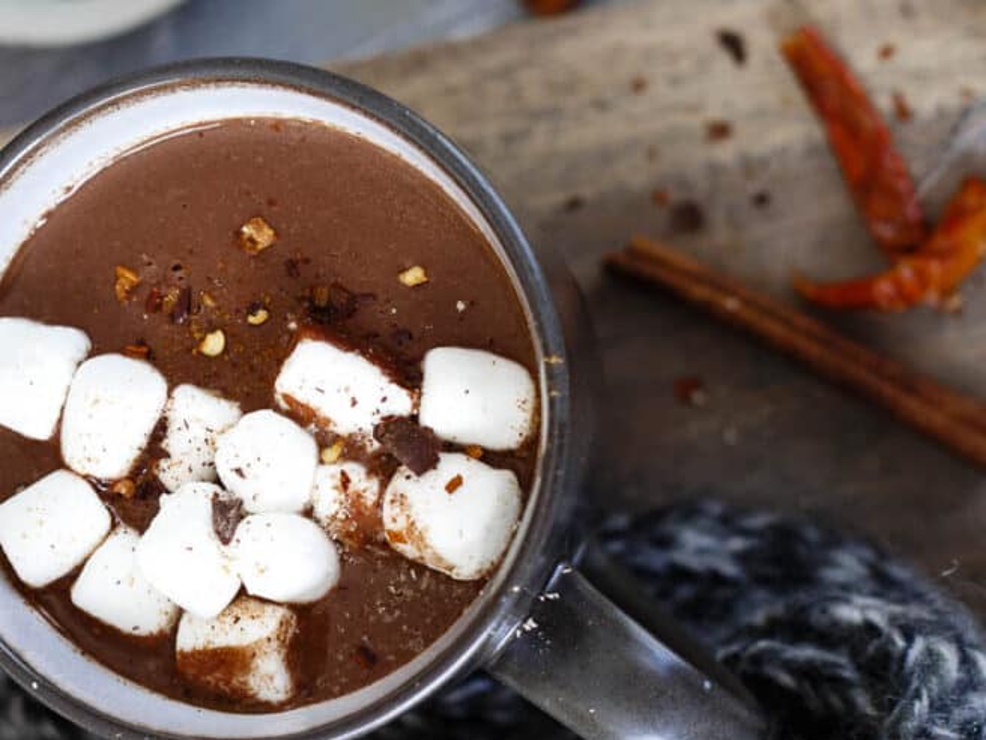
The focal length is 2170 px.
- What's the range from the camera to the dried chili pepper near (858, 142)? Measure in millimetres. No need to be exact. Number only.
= 344
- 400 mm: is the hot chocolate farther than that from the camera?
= nope
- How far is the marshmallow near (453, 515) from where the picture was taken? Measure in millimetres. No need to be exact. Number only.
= 278
